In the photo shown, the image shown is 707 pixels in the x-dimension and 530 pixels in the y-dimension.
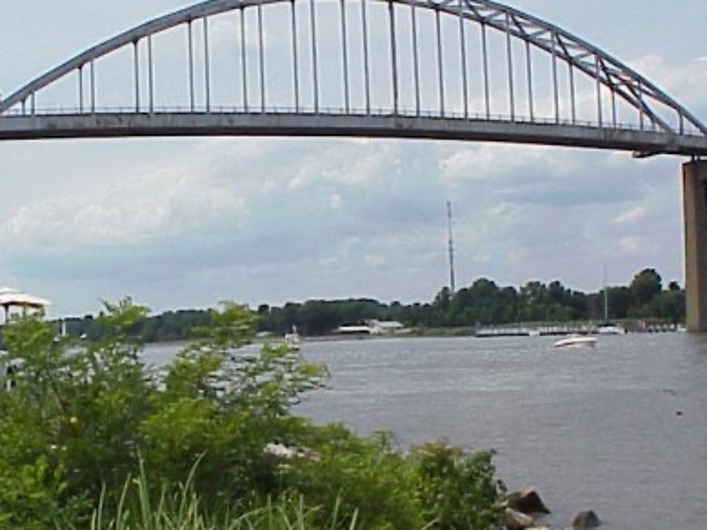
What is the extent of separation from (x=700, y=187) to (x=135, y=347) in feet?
249

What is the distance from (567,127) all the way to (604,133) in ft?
9.50

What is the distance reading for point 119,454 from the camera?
637 cm

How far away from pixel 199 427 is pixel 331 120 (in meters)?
60.0

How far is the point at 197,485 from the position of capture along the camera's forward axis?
6.36 metres

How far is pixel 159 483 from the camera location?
6188 millimetres

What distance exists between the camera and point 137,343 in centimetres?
684

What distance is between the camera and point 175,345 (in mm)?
6961

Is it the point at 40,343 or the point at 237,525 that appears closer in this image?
the point at 237,525

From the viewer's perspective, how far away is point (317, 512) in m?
6.37

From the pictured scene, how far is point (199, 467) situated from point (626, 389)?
35.0 m

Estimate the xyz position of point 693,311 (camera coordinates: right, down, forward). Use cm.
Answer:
(1812, 247, 7991)

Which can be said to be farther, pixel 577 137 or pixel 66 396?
pixel 577 137

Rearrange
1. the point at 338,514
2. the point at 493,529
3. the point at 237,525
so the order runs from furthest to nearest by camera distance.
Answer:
the point at 493,529
the point at 338,514
the point at 237,525

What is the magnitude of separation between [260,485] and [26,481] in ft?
3.77

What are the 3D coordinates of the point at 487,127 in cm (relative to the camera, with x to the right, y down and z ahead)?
(621, -634, 6902)

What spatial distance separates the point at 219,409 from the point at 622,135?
235 ft

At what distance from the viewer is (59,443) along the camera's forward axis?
21.1ft

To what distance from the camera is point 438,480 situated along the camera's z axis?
38.0 ft

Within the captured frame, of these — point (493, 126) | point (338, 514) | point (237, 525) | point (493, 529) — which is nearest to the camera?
point (237, 525)

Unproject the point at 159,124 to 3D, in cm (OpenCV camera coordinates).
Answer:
(-822, -595, 6283)

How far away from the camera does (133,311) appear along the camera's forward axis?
679 centimetres

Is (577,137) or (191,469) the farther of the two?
(577,137)
